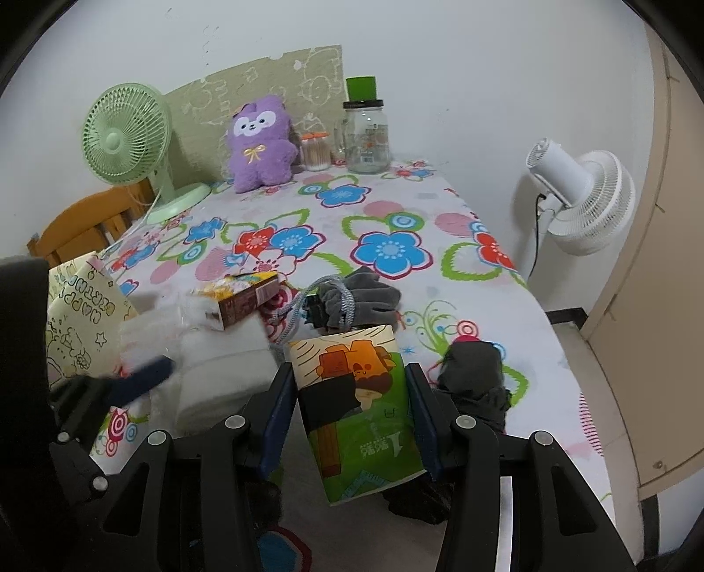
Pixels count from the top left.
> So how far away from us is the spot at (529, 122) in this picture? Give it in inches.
18.1 inches.
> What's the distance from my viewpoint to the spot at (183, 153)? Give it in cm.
51.8 centimeters.
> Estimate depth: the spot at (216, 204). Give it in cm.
45.3 centimeters.
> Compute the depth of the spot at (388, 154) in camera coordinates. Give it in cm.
45.2 centimeters.
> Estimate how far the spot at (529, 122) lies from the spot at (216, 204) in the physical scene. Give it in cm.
76.0 centimeters.
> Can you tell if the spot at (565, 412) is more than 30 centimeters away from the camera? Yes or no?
No.
